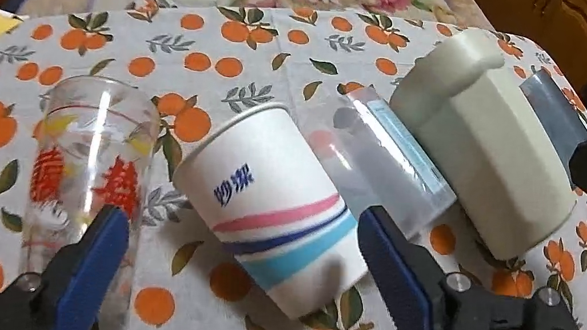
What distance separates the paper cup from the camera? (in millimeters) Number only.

140

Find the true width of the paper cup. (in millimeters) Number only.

54

